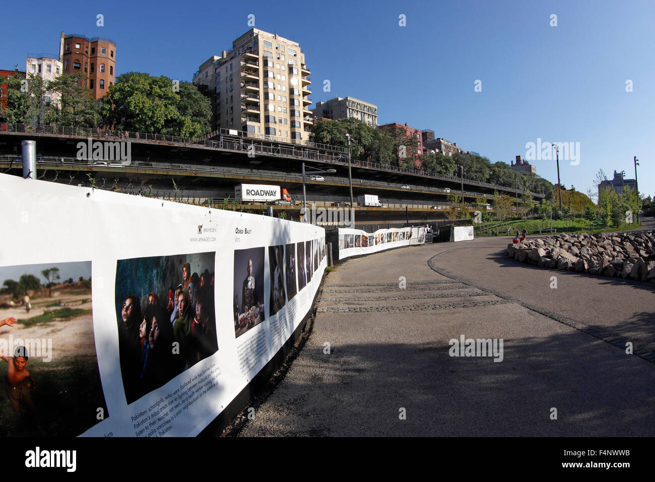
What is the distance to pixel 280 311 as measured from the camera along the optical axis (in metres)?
6.59

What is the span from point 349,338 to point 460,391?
3.16 m

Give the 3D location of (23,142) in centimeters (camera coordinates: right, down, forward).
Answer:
(-176, -57, 218)

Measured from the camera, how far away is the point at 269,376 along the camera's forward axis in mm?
5777

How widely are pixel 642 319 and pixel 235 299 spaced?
838cm

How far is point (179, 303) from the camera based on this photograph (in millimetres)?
3400

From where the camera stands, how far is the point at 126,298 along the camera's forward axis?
272 cm

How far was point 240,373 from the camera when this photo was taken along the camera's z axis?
449cm

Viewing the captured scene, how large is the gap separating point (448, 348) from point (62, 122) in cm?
6713

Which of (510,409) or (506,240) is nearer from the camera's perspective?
(510,409)

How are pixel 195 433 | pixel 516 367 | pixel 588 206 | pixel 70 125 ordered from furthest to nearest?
pixel 588 206
pixel 70 125
pixel 516 367
pixel 195 433

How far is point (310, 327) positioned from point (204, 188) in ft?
176

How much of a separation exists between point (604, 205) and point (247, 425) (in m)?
65.9

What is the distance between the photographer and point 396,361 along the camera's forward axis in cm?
629

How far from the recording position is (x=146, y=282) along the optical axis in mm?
2965

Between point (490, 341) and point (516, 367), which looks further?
point (490, 341)

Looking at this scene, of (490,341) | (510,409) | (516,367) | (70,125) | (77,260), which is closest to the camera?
(77,260)

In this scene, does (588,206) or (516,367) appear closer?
(516,367)

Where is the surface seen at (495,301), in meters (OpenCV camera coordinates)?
(4.84, 1.74, 10.88)

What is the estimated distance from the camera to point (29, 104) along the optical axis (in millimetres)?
54625

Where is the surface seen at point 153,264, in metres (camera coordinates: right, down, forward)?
(-1.41, 0.19, 3.06)

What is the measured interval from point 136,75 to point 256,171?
26.5 metres

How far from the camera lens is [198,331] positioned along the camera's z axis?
3.68 m
